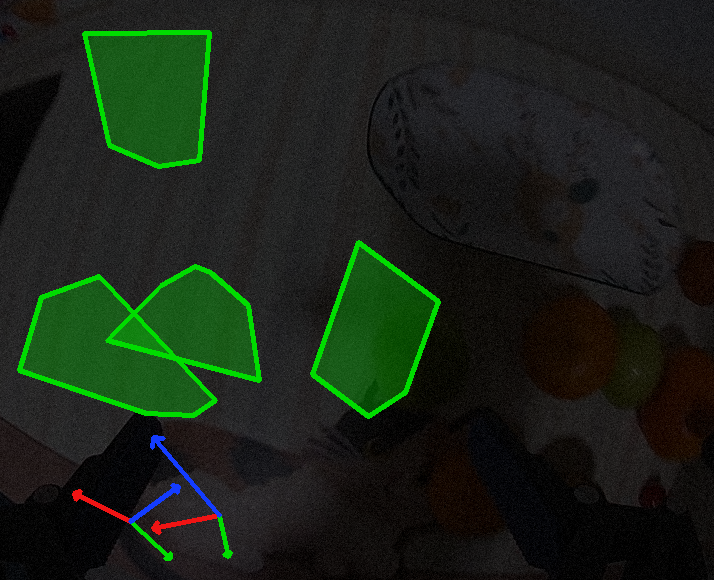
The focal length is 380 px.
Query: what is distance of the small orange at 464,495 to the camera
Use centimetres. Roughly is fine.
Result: 18 centimetres
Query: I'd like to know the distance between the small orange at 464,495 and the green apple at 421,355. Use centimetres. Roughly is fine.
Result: 8 centimetres
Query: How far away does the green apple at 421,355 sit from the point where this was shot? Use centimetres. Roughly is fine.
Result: 19 centimetres
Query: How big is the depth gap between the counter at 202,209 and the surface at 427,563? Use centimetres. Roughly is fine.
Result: 5 centimetres
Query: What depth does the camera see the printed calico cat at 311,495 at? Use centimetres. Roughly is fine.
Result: 22 centimetres
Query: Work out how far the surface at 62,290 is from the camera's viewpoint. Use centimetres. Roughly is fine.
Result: 24 centimetres
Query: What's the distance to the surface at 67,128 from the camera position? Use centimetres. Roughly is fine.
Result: 28 centimetres
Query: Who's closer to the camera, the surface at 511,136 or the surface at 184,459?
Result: The surface at 184,459
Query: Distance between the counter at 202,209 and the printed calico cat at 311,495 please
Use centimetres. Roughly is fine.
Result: 22 centimetres
